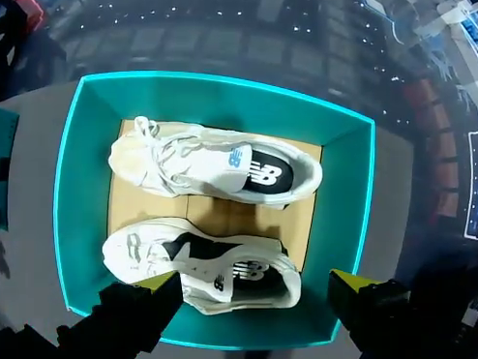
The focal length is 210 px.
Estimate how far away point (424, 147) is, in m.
0.41
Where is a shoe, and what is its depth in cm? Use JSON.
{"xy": [148, 243], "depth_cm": 24.6}
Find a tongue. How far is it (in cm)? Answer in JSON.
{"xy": [222, 168], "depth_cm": 24.5}
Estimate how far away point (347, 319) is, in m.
0.08
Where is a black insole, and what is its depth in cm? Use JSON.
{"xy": [271, 176], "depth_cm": 26.2}
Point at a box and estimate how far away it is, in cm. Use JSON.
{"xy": [165, 96], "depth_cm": 21.2}
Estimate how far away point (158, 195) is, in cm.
30.0
